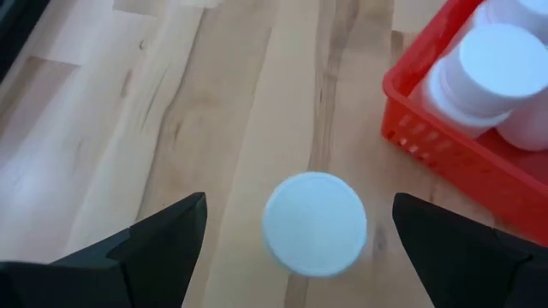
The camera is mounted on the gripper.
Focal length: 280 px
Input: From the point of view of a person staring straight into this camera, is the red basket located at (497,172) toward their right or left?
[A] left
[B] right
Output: A
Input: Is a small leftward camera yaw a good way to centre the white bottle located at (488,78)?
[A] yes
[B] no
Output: B
